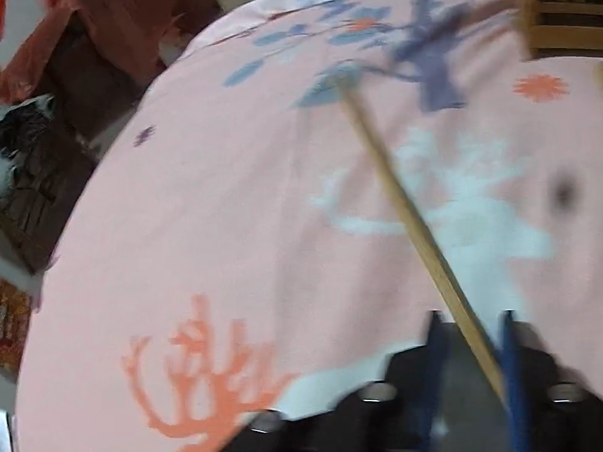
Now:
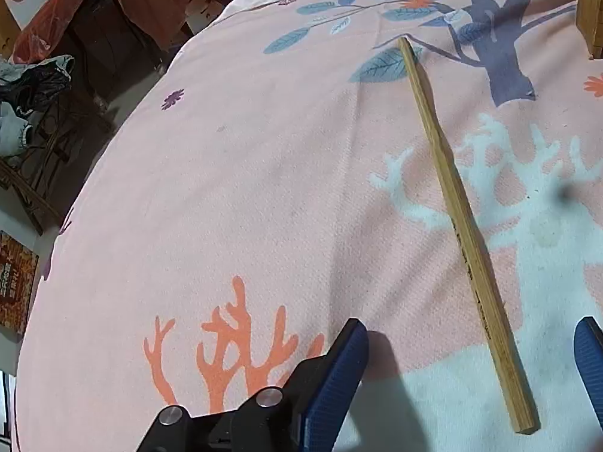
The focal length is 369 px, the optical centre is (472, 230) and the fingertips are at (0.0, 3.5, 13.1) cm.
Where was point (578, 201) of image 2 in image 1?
[501, 199]
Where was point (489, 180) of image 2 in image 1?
[415, 188]
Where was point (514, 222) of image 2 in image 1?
[438, 225]
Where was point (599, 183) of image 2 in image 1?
[524, 180]
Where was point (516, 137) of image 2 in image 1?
[443, 144]
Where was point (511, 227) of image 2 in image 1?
[435, 229]
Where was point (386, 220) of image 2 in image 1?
[323, 234]
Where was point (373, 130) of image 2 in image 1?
[312, 152]
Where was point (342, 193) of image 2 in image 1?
[285, 212]
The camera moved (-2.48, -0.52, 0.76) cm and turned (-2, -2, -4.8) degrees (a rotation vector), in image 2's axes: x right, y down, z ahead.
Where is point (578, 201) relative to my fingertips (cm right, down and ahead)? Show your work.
Same point in image 1: (501, 199)
Lens distortion: small
Corrected for the turn = (501, 199) rotated by (2, 2, 4.8) degrees = (517, 189)
Shift in x = 517 - 578 = -61 px
Pixels from centre = 517 - 472 = 45 px
Depth = (focal length * move right - pixels from centre * move ahead) / shift = (369 * (-2.48) - 45 * 0.76) / (-61) = (-915.12 - 34.2) / (-61) = -949.32 / (-61) = 15.6 cm
Right of the camera = (x - centre x) * depth / focal length = (578 - 472) * 15.6 / 369 = 4.5 cm
Down from the camera = (y - centre y) * depth / focal length = (201 - 230) * 15.6 / 369 = -1.2 cm
Offset = (right, down, depth) - fingertips = (4.5, -1.2, 15.6) - (0.0, 3.5, 13.1) = (4.5, -4.7, 2.5) cm
Would closing now pinch that exact spot? no
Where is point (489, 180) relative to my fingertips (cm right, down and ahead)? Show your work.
Same point in image 1: (415, 188)
Lens distortion: small
Corrected for the turn = (415, 188) rotated by (2, 2, 4.8) degrees = (432, 171)
Shift in x = 432 - 489 = -57 px
Pixels from centre = 432 - 472 = -40 px
Depth = (focal length * move right - pixels from centre * move ahead) / shift = (369 * (-2.48) - (-40) * 0.76) / (-57) = (-915.12 - (-30.4)) / (-57) = -884.72 / (-57) = 15.5 cm
Right of the camera = (x - centre x) * depth / focal length = (489 - 472) * 15.5 / 369 = 0.7 cm
Down from the camera = (y - centre y) * depth / focal length = (180 - 230) * 15.5 / 369 = -2.1 cm
Offset = (right, down, depth) - fingertips = (0.7, -2.1, 15.5) - (0.0, 3.5, 13.1) = (0.7, -5.6, 2.4) cm
Would closing now pinch that exact spot? no
